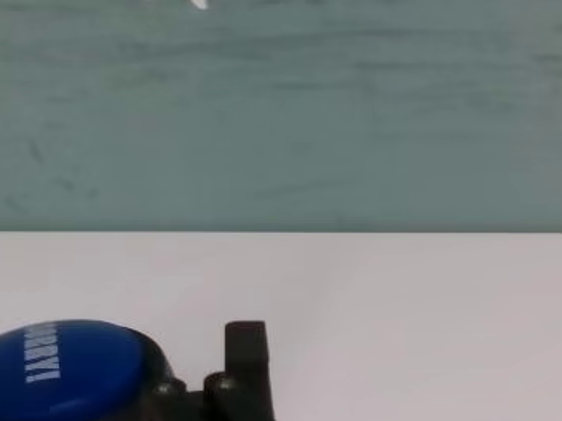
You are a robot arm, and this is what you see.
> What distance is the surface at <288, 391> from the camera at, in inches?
14.1 inches
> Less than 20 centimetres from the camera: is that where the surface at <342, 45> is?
no
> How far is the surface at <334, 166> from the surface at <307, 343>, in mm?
131 millimetres
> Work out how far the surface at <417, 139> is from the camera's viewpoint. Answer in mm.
483 millimetres
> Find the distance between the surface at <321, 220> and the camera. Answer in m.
0.508 metres
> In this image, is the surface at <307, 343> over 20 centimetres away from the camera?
yes
